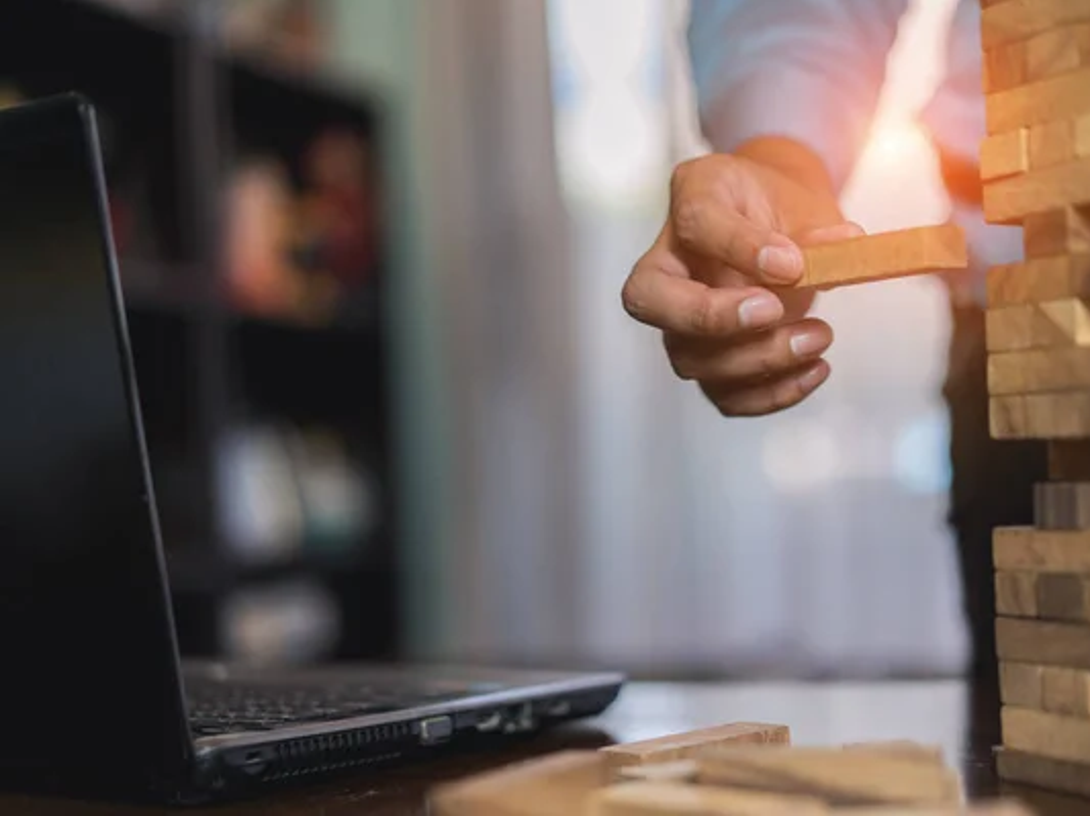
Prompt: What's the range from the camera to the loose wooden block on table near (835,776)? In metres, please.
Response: ~0.609 m

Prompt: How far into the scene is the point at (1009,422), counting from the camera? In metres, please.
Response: ~0.682 m

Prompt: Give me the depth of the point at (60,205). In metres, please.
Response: ~0.697 m

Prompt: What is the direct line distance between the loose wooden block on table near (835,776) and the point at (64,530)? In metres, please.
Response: ~0.260 m

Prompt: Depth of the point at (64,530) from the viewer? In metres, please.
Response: ~0.714 m

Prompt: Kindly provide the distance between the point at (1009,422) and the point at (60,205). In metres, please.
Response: ~0.294 m

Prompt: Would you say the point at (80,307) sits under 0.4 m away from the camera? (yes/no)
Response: no

